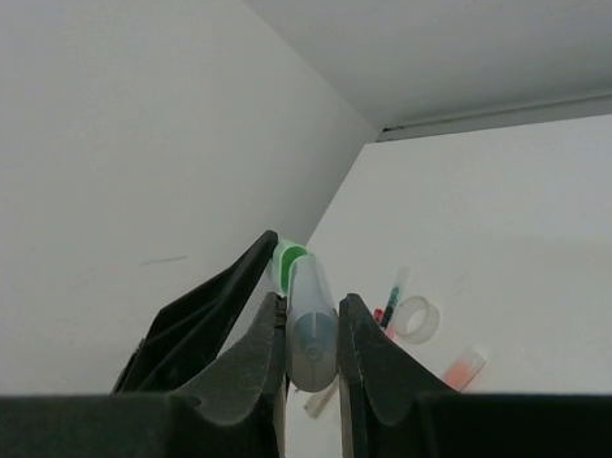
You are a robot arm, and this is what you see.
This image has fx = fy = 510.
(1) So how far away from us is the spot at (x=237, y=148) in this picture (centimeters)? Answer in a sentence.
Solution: From where the picture was taken, the spot at (x=237, y=148) is about 87.7 cm away.
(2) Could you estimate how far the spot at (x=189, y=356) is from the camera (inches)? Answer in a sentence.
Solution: Seen from the camera, the spot at (x=189, y=356) lies at a depth of 8.5 in.
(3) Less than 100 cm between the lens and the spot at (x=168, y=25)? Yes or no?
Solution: yes
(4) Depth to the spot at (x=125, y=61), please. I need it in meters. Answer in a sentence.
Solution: The distance between the lens and the spot at (x=125, y=61) is 0.778 m.
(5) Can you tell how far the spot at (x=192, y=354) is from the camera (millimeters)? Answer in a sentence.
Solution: In this image, the depth of the spot at (x=192, y=354) is roughly 217 mm.
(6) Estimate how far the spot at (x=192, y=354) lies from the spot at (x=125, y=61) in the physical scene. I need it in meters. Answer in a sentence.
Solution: The Euclidean distance from the spot at (x=125, y=61) to the spot at (x=192, y=354) measures 0.679 m.
